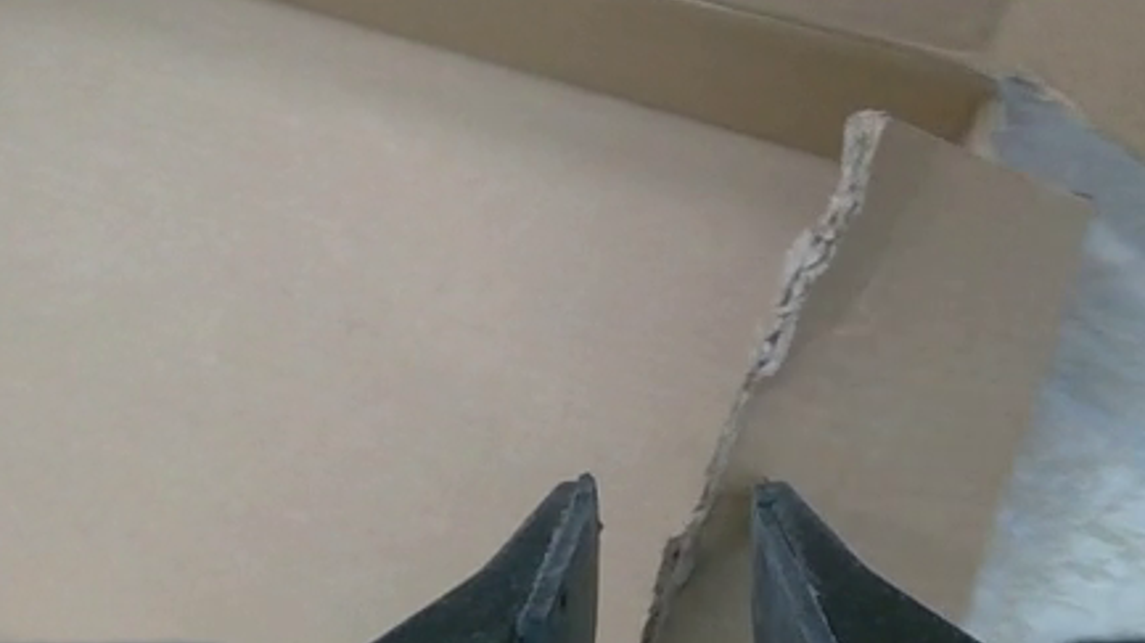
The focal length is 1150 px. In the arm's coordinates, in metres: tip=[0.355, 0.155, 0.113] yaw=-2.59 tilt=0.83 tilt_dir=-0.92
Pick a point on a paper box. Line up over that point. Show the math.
Paper box: pixel (342, 284)
Spot straight below the gripper: (729, 397)
Error right in the image ≈ -0.087 m
Error up in the image ≈ 0.024 m
Image right, in the arm's axes = (cos(yaw), sin(yaw)) = (cos(-2.59), sin(-2.59)) = (-0.852, -0.524)
Image up, in the arm's axes = (-sin(yaw), cos(yaw)) = (0.524, -0.852)
Move = error right * image right + error up * image up = -0.087 * (-0.852, -0.524) + 0.024 * (0.524, -0.852) = (0.087, 0.025) m
Target = tip + move = (0.355, 0.155) + (0.087, 0.025) = (0.442, 0.180) m
Distance to move = sqrt(0.087^2 + 0.025^2) = 0.091 m
Lined up before moving (within 0.02 m)? 0.091 >= 0.02, so no
